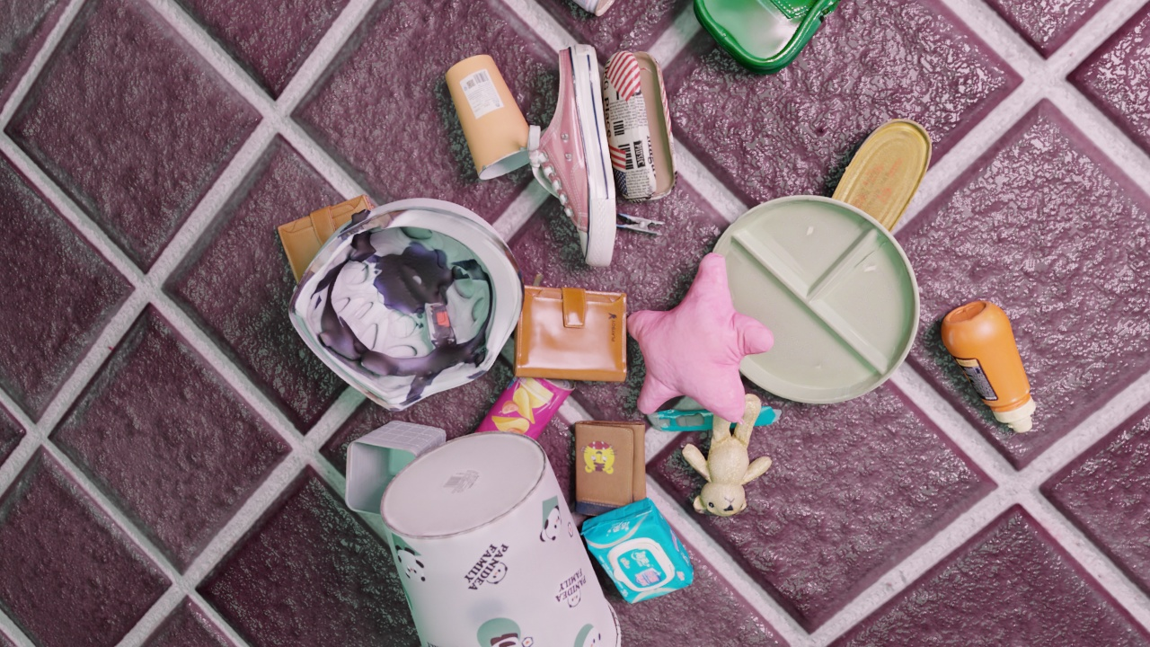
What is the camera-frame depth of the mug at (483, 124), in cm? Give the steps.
Opposite edges: (470, 56), (509, 172)
Physical span across the view ≈ 13.9 cm
Span in pixels = √((509 - 470)² + (172 - 56)²) = 122 px
Focal length ≈ 820 px
Depth = focal length × physical span / span in pixels = 820 × 13.9 / 122 = 93.4 cm
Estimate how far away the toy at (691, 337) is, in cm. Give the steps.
Opposite edges: (716, 253), (716, 415)
Physical span across the view ≈ 17.9 cm
Span in pixels = 415 - 253 = 162 px
Depth = focal length × physical span / span in pixels = 820 × 17.9 / 162 = 90.6 cm
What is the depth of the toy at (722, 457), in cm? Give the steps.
Opposite edges: (745, 394), (744, 509)
Physical span across the view ≈ 13.2 cm
Span in pixels = √((745 - 744)² + (509 - 394)²) = 115 px
Depth = focal length × physical span / span in pixels = 820 × 13.2 / 115 = 94.1 cm
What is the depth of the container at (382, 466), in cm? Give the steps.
Opposite edges: (428, 425), (351, 510)
Physical span across the view ≈ 14.1 cm
Span in pixels = √((428 - 351)² + (510 - 425)²) = 115 px
Depth = focal length × physical span / span in pixels = 820 × 14.1 / 115 = 100.5 cm
